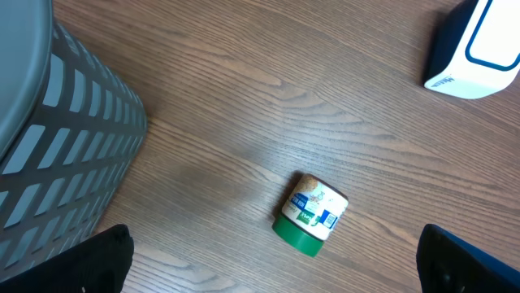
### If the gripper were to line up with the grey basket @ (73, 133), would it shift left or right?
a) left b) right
a

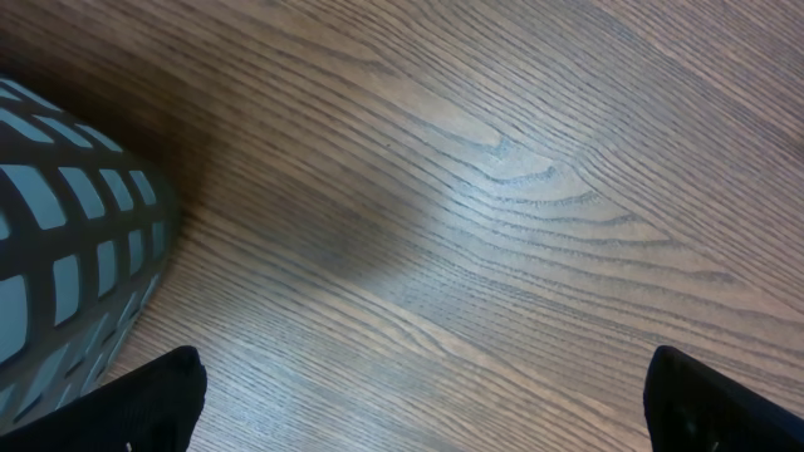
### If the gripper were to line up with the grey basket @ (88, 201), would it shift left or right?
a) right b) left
b

